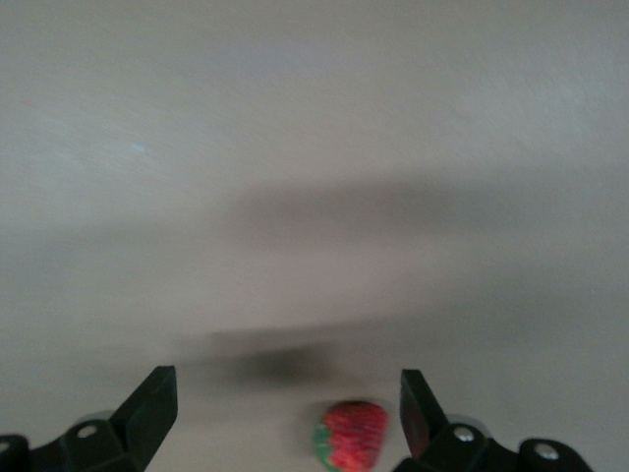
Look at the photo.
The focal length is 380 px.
pixel (501, 324) distance from viewpoint (metres): 0.196
pixel (158, 329) depth estimate (metres): 0.187
camera range to pixel (459, 69) (metres): 0.173
pixel (418, 171) range from camera (metres): 0.180
